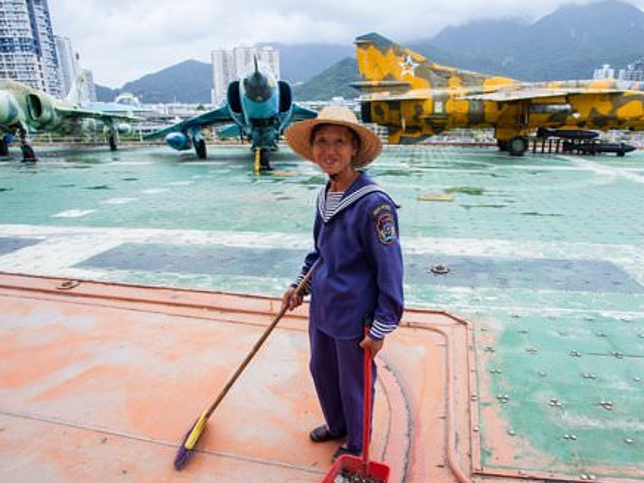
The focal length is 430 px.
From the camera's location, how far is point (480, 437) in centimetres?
222

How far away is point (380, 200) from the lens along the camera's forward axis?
6.10 feet

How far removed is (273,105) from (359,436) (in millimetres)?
12479

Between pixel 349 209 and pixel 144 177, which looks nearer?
pixel 349 209

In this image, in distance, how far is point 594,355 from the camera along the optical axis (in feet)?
9.64

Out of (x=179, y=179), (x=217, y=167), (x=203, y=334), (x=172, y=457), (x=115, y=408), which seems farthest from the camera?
(x=217, y=167)

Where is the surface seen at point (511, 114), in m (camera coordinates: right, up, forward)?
(8.05, 5.37, 17.67)

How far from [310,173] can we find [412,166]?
12.0ft

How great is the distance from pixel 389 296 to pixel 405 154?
60.6 ft

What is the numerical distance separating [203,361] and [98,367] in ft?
2.25

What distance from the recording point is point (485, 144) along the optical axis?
932 inches

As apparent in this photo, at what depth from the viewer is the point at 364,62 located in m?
21.0

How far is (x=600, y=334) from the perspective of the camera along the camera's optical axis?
322 centimetres

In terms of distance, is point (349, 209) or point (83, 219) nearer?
point (349, 209)

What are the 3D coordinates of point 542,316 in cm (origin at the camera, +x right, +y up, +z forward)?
(193, -66, 357)

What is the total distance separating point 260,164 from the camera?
48.4 feet

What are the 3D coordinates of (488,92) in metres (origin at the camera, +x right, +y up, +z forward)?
(7.18, 6.41, 18.09)

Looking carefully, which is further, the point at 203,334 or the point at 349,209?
the point at 203,334

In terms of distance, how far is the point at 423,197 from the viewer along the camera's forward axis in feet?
29.6

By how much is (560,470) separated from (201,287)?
358cm

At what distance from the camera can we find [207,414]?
2320 millimetres

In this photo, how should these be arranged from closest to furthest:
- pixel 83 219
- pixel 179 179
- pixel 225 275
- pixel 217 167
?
pixel 225 275 → pixel 83 219 → pixel 179 179 → pixel 217 167

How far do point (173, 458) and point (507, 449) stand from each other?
1.70 meters
